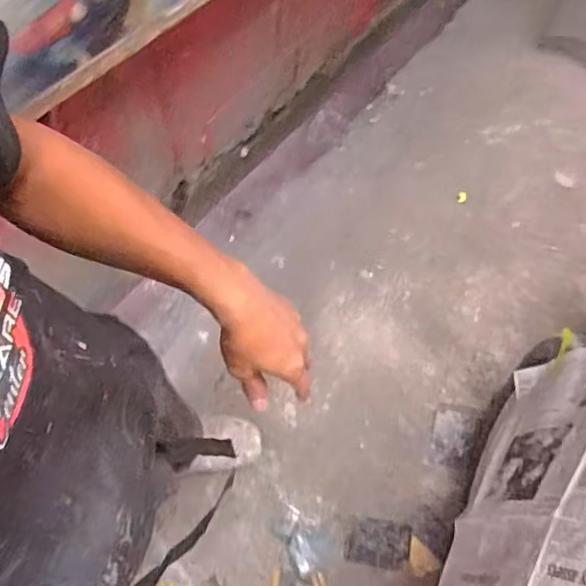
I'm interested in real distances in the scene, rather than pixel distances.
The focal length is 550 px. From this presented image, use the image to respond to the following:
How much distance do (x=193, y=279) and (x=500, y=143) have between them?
153.6cm

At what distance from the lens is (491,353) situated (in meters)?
1.43

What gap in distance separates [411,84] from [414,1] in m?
0.80

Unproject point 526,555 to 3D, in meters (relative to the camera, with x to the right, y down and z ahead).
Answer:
(0.266, 0.291, 0.681)

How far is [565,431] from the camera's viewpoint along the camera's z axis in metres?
0.82

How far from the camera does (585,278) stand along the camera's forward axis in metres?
1.53

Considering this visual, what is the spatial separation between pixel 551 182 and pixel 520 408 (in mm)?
918

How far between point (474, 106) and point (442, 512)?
1213 millimetres

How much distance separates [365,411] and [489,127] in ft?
3.28

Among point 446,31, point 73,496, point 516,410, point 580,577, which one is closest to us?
point 73,496

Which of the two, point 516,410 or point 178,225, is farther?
point 516,410

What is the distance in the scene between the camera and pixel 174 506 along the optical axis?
1254 mm

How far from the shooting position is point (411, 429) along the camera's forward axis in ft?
4.47

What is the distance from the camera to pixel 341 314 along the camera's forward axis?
1474 mm

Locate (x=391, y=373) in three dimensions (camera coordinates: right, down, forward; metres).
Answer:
(0.246, 0.190, 1.413)

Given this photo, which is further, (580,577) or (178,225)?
(580,577)

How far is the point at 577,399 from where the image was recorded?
2.736 feet

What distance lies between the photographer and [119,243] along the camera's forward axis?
1.399ft

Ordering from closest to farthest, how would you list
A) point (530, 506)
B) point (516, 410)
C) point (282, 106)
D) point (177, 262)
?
point (177, 262), point (530, 506), point (516, 410), point (282, 106)

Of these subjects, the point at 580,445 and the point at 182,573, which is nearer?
the point at 580,445

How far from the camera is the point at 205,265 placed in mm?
442

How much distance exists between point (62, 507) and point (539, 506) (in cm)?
63.2

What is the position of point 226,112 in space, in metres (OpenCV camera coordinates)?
(-0.201, -0.548, 1.584)
